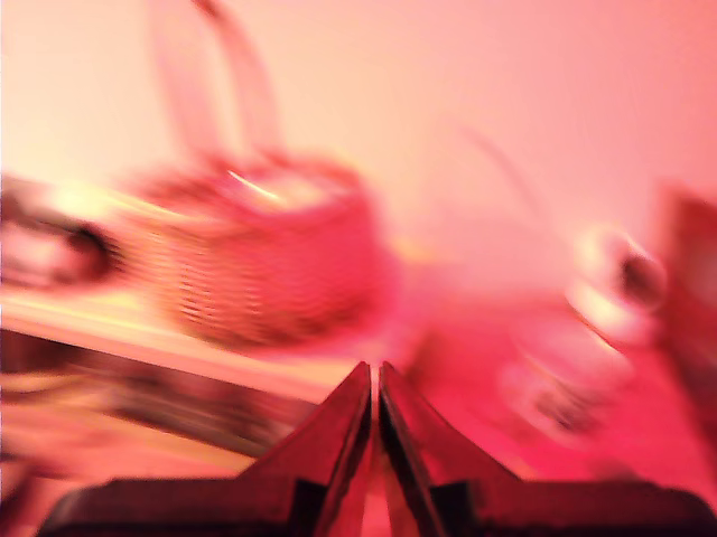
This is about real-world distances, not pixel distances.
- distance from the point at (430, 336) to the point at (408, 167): 9.4 in
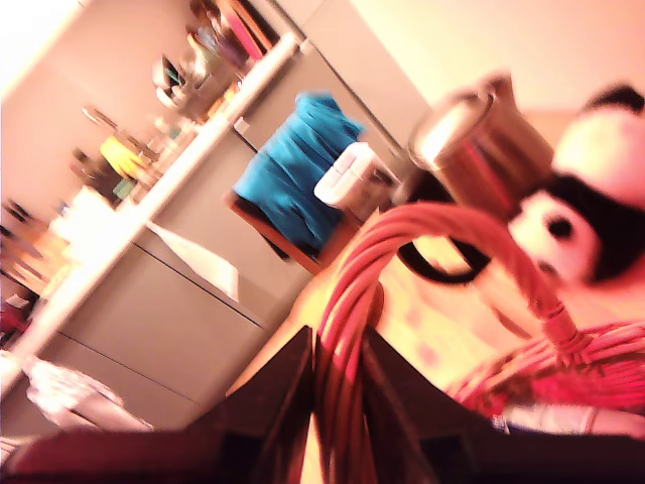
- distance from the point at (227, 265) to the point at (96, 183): 26.6 in
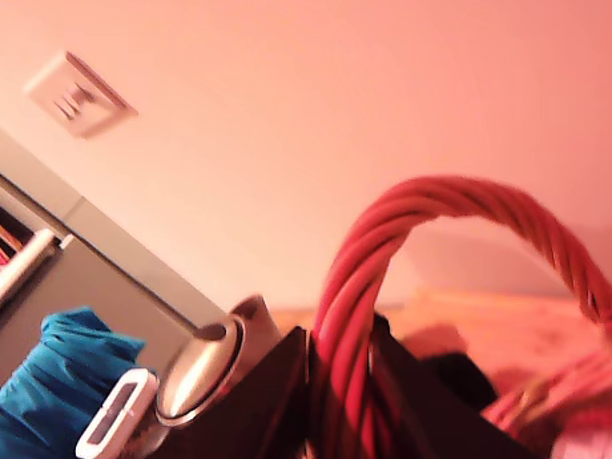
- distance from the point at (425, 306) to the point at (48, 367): 30.2 in
